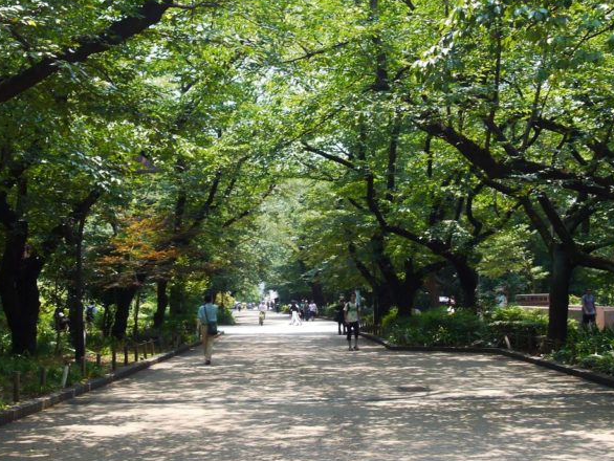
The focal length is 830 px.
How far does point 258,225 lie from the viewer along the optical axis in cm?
4190

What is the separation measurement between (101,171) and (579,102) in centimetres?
897

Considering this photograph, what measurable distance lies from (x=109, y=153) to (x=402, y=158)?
1460 centimetres

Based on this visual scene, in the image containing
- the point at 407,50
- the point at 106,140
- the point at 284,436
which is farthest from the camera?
the point at 407,50

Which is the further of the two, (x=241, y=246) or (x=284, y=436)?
(x=241, y=246)

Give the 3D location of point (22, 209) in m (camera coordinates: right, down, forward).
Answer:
(-5.94, -0.45, 17.02)

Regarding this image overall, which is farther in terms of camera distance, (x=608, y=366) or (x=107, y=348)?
(x=107, y=348)

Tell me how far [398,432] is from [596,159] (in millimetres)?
6662

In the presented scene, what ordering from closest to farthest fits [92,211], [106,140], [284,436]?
[284,436], [106,140], [92,211]

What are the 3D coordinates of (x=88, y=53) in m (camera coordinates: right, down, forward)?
(-2.81, -2.27, 10.52)

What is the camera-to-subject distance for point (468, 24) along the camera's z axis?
8298mm

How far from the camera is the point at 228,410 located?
43.2 ft

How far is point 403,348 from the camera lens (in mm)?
27967

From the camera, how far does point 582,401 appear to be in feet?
45.0

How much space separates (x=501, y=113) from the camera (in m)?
16.8

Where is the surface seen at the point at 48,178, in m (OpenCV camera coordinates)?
(-5.34, -1.07, 16.89)

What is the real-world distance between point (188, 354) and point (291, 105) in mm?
11749

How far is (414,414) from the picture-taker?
40.5 feet

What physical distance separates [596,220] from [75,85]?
1548 centimetres

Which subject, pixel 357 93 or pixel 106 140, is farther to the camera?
pixel 357 93

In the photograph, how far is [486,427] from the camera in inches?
432

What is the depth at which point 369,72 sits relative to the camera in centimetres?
1790

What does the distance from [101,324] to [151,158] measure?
66.7 feet
